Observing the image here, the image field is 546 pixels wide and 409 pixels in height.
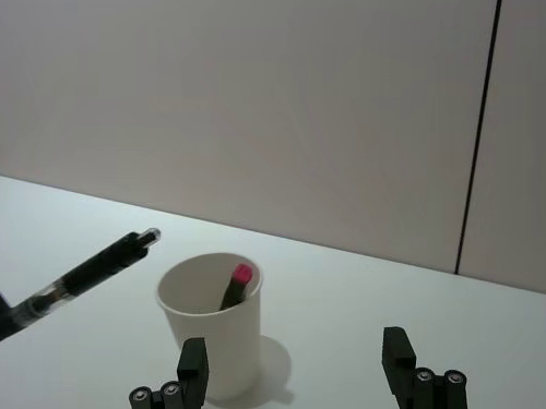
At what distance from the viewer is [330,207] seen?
571 mm

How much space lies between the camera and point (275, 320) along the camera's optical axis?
0.478m

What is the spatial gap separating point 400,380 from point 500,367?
12.82 inches

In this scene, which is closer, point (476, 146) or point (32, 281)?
point (476, 146)

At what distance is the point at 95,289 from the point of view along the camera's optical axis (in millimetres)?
547

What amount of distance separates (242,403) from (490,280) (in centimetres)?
33.0

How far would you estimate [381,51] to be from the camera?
17.92 inches

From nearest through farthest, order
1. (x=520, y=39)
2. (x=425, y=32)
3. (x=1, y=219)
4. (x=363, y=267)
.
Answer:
(x=520, y=39) < (x=425, y=32) < (x=363, y=267) < (x=1, y=219)

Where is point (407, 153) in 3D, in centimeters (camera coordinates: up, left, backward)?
(5.9, -15.4, -49.0)

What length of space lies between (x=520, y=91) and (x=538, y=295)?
235 mm

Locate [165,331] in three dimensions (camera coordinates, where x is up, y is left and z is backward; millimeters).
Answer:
(-140, 119, -473)

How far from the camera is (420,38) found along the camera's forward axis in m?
0.432

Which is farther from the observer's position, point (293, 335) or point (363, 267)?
point (363, 267)

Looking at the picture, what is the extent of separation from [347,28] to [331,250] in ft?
0.925

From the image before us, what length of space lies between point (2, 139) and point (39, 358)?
55.5 centimetres

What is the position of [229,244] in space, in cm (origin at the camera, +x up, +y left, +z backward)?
(-5.9, 6.2, -62.2)

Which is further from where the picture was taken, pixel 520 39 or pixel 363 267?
pixel 363 267

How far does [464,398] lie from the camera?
13.3cm

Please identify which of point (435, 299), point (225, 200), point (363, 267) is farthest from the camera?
point (225, 200)

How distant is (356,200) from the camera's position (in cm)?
54.9

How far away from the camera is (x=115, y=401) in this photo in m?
0.396

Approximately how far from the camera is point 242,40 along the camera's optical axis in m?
0.524

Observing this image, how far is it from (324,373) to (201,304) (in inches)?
5.36
